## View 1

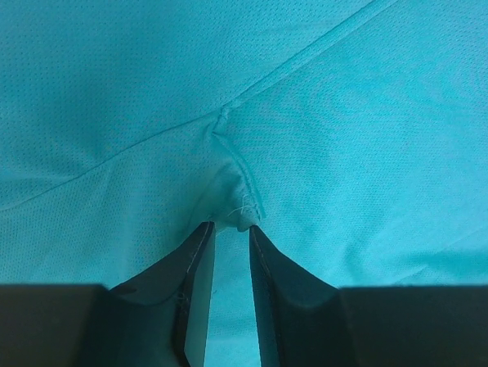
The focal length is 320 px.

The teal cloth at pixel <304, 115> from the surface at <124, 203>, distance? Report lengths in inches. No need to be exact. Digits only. 4
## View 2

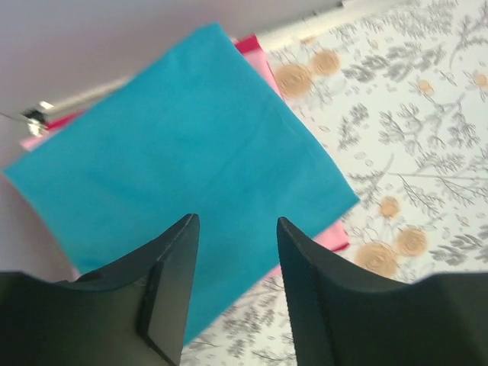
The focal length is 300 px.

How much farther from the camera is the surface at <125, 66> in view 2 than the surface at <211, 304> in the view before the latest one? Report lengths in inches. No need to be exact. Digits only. 4
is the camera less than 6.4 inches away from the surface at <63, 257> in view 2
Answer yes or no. No.
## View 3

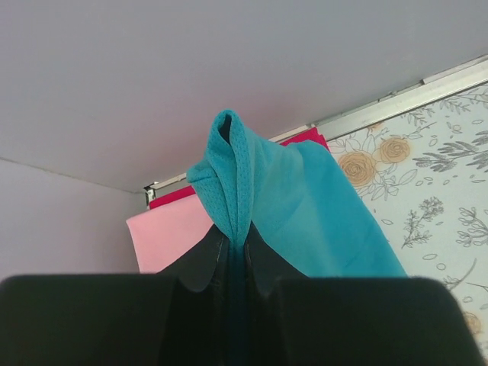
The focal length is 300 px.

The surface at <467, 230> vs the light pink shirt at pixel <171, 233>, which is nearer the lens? surface at <467, 230>
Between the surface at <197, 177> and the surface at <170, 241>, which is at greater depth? surface at <170, 241>
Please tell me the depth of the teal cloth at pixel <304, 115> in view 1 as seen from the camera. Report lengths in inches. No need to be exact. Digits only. 6
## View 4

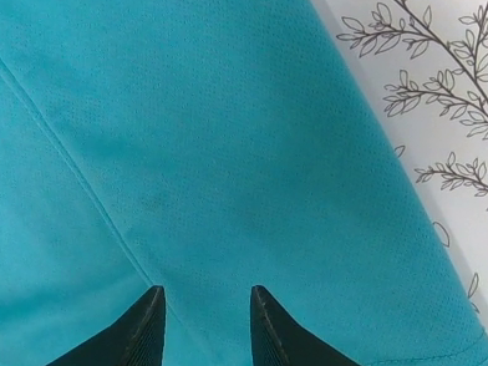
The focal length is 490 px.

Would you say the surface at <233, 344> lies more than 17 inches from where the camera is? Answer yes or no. No.
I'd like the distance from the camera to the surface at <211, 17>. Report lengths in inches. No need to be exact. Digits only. 7
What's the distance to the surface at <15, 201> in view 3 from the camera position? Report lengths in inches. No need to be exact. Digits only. 11
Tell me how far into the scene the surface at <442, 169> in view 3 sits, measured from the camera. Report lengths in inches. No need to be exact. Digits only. 11
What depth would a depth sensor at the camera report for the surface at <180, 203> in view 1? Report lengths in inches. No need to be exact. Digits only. 6
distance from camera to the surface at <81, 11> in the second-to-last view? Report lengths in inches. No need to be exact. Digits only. 7
